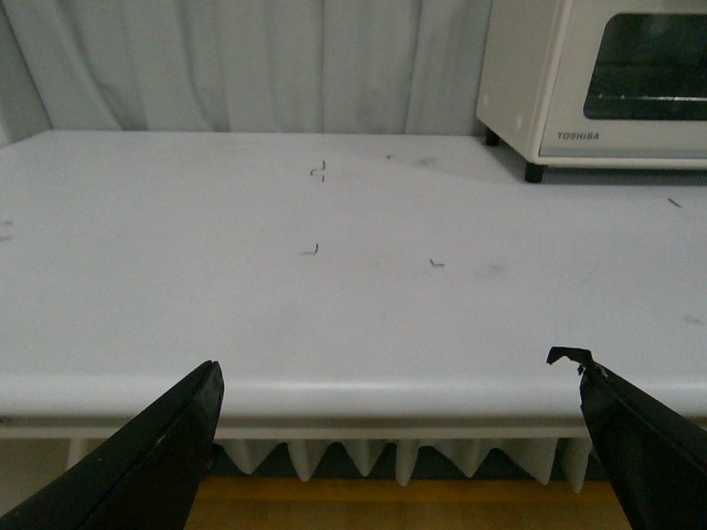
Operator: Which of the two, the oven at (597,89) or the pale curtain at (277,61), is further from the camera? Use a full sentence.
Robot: Of the oven at (597,89) and the pale curtain at (277,61), the one with the larger depth is the pale curtain.
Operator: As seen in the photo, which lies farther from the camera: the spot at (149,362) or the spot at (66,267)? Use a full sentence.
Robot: As for the spot at (149,362) and the spot at (66,267), the farther away is the spot at (66,267).
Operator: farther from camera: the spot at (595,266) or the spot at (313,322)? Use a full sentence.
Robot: Between the spot at (595,266) and the spot at (313,322), the more distant from the lens is the spot at (595,266).
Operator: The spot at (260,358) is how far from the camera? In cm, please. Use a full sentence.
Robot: The distance from the camera to the spot at (260,358) is 27.1cm.
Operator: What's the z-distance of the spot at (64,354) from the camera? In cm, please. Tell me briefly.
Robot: The depth of the spot at (64,354) is 27.0cm.
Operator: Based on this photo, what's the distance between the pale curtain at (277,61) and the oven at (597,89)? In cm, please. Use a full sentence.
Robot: The segment joining the pale curtain at (277,61) and the oven at (597,89) has a length of 40.2cm.
